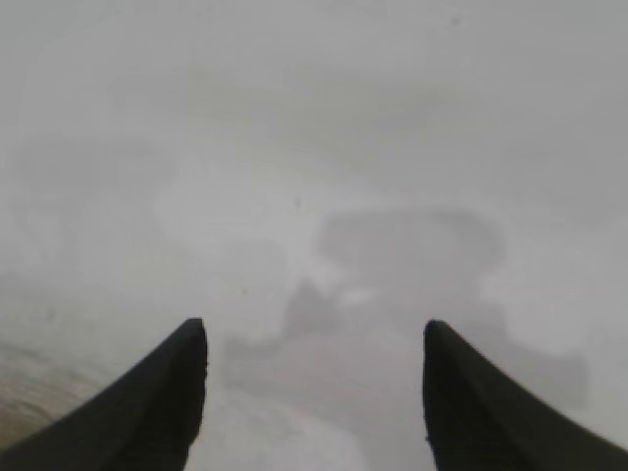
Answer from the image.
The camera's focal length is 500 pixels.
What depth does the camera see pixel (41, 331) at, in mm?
290

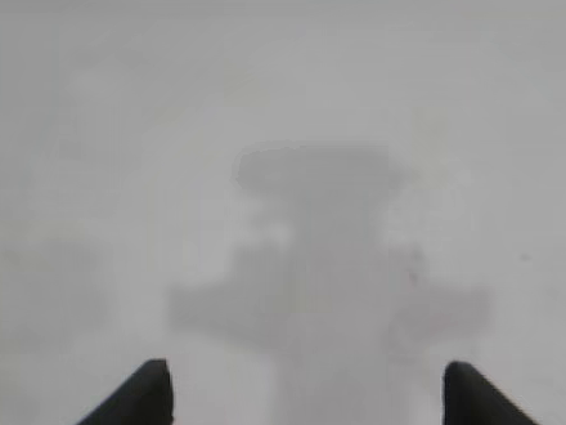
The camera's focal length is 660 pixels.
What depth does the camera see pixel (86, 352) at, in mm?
378

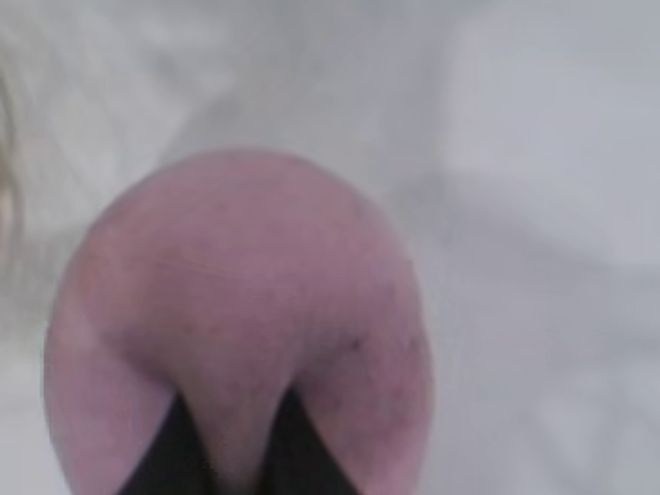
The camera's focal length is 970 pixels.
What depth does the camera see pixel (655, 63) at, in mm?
212

